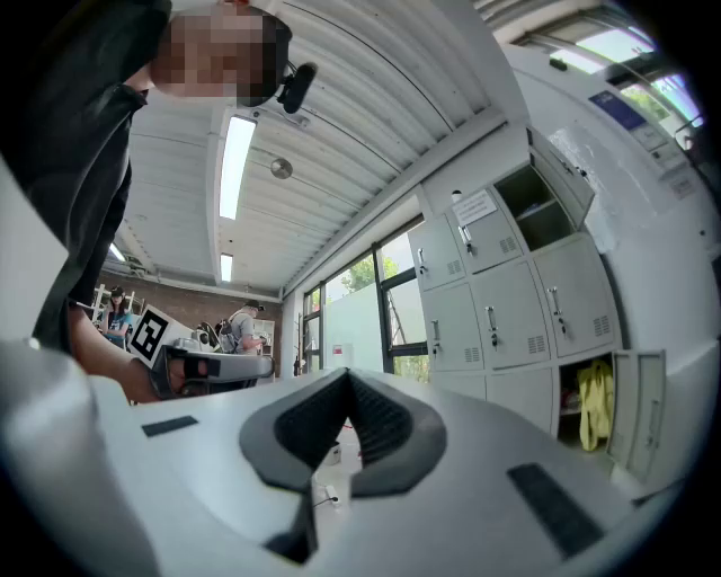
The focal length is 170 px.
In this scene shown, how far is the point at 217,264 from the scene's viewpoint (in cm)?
283.8

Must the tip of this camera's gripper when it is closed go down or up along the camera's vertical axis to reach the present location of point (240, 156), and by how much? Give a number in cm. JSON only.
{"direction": "up", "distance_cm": 114.9}

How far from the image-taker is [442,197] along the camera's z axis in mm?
1424

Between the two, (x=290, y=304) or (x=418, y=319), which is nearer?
(x=418, y=319)

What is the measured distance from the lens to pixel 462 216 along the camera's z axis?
828mm

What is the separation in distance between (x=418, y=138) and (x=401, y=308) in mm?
1909

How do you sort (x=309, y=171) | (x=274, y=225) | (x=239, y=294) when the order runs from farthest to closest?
(x=239, y=294), (x=274, y=225), (x=309, y=171)

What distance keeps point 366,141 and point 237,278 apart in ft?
13.95

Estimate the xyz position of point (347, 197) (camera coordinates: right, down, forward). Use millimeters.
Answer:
(-95, -1186, 2099)

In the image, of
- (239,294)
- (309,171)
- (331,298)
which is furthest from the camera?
(239,294)

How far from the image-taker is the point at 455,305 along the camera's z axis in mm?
809

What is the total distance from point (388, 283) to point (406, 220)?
0.86 metres

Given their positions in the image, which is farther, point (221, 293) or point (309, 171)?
point (221, 293)

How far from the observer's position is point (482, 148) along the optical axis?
108.1cm

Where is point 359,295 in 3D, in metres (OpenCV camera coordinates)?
(0.081, 0.131, 2.683)

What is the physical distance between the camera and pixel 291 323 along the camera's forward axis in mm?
4165

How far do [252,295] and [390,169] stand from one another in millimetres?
4369

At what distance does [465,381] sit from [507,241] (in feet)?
2.30

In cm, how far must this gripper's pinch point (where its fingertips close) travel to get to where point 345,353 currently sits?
182.8

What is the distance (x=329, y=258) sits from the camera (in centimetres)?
304.0

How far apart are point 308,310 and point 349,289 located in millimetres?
1719

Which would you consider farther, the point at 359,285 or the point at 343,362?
the point at 359,285

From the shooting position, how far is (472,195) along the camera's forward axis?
78.3 cm

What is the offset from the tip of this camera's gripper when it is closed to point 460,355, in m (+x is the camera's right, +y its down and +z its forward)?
(0.532, 0.286, 0.632)

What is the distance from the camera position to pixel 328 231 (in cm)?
271.2

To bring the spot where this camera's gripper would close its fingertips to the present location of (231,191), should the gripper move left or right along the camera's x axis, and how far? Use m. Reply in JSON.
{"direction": "left", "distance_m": 1.213}

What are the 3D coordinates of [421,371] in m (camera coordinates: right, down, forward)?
(0.736, 0.920, 1.693)
